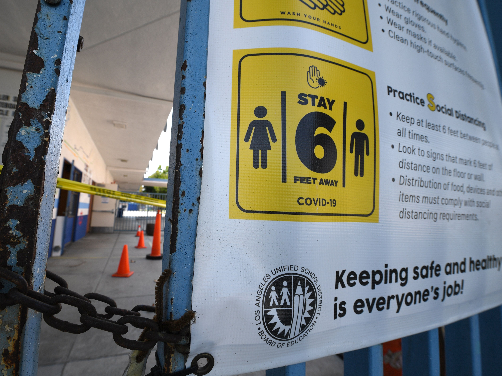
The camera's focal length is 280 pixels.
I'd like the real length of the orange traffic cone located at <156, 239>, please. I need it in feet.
2.3 ft
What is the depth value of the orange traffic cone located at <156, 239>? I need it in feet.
13.4 ft
